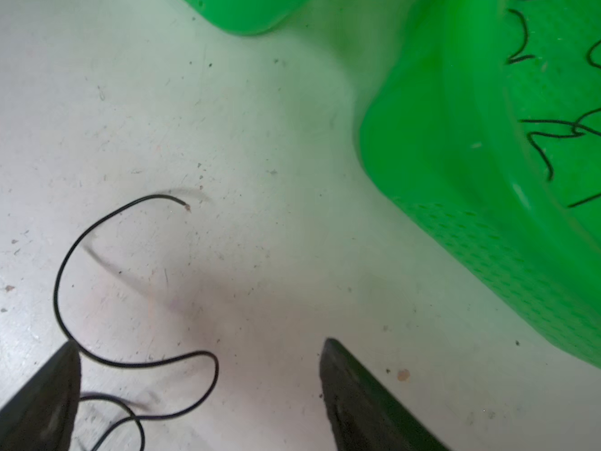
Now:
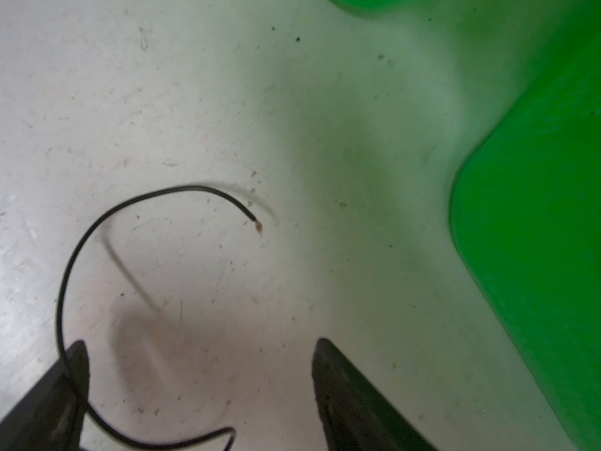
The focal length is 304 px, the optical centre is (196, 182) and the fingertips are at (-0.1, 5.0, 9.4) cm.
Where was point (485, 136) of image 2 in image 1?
[376, 95]
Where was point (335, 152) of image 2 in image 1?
[258, 136]
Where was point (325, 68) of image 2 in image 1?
[235, 79]
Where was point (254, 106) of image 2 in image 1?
[189, 118]
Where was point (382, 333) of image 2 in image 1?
[332, 264]
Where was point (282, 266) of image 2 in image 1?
[236, 228]
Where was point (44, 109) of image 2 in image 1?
[43, 155]
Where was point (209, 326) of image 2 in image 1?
[190, 284]
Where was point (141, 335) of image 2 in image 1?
[139, 301]
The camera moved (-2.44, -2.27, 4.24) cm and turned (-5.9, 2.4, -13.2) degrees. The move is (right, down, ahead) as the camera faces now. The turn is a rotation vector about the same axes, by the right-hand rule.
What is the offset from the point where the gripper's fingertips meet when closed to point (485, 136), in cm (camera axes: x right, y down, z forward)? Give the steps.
In image 1: (376, 95)
Lens distortion: small
With the camera's turn undone = (376, 95) rotated by (5.9, -2.4, 13.2) degrees = (383, 106)
Parallax in x = 383 - 485 = -102 px
Pixels from centre = 383 - 196 = 187 px
Depth = (focal length · move right - pixels from centre · move ahead) / parallax = (304 · (-2.44) - 187 · 4.24) / (-102) = (-741.76 - 792.88) / (-102) = -1534.64 / (-102) = 15.0 cm
Right of the camera = (x - centre x) · depth / focal length = (485 - 196) · 15.0 / 304 = 14.3 cm
Down from the camera = (y - centre y) · depth / focal length = (136 - 182) · 15.0 / 304 = -2.3 cm
From the fingertips = (right, down, depth) - fingertips = (14.3, -2.3, 15.0) - (-0.1, 5.0, 9.4) = (14.4, -7.3, 5.6) cm
Between the fingers? no
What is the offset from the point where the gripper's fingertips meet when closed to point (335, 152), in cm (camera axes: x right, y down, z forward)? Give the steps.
In image 1: (258, 136)
Lens distortion: small
With the camera's turn undone = (258, 136) rotated by (5.9, -2.4, 13.2) degrees = (259, 118)
Parallax in x = 259 - 335 = -76 px
Pixels from centre = 259 - 196 = 63 px
Depth = (focal length · move right - pixels from centre · move ahead) / parallax = (304 · (-2.44) - 63 · 4.24) / (-76) = (-741.76 - 267.12) / (-76) = -1008.88 / (-76) = 13.3 cm
Right of the camera = (x - centre x) · depth / focal length = (335 - 196) · 13.3 / 304 = 6.1 cm
Down from the camera = (y - centre y) · depth / focal length = (152 - 182) · 13.3 / 304 = -1.3 cm
From the fingertips = (right, down, depth) - fingertips = (6.1, -1.3, 13.3) - (-0.1, 5.0, 9.4) = (6.2, -6.3, 3.9) cm
Between the fingers? no
